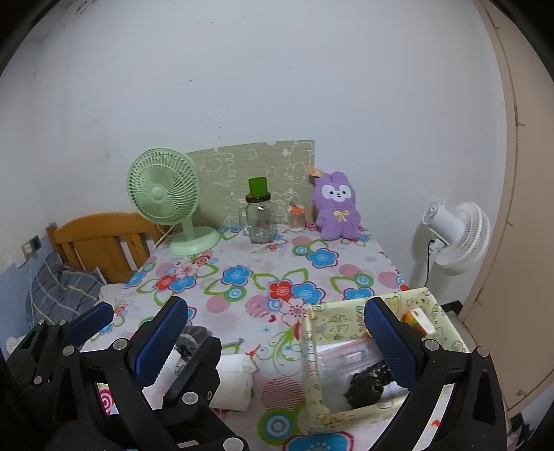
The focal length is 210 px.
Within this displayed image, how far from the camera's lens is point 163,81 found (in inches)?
20.20

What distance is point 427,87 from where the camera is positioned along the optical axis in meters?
0.491

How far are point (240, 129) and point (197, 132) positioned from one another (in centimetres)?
14.9

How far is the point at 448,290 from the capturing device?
0.951 m

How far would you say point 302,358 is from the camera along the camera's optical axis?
0.293 m

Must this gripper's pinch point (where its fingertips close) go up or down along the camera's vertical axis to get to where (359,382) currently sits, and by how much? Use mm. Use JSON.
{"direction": "down", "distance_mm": 138}

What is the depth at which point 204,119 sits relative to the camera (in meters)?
0.594

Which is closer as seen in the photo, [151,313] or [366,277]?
[151,313]

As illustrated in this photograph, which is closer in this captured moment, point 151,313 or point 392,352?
point 392,352

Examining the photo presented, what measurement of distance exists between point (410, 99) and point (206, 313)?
90.3 centimetres

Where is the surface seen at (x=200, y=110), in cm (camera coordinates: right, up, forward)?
(-24.5, 41.7, 57.8)

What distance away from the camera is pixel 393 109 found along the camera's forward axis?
0.556m

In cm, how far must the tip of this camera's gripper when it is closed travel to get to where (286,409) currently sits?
21.2

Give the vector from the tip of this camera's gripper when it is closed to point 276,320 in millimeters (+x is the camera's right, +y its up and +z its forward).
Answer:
(2, -113, 242)

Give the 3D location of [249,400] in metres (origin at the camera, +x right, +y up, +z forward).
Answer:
(-0.034, -0.217, 0.223)

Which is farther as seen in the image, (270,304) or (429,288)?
(429,288)

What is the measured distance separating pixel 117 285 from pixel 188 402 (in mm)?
800

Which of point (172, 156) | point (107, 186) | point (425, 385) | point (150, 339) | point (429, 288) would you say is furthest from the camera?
point (429, 288)

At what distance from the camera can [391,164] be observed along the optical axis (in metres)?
0.649

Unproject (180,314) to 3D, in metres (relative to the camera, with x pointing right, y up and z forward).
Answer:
(-0.050, -0.040, 0.099)

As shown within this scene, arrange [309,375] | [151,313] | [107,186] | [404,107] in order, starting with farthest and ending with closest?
[107,186], [404,107], [151,313], [309,375]

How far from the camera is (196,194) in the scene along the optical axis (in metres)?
0.516

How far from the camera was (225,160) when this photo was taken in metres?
0.660

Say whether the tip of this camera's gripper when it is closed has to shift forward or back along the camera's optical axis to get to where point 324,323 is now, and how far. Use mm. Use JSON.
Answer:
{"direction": "forward", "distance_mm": 144}

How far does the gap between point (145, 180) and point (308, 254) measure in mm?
466

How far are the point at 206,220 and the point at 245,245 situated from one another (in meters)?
0.225

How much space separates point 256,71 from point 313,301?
0.672 meters
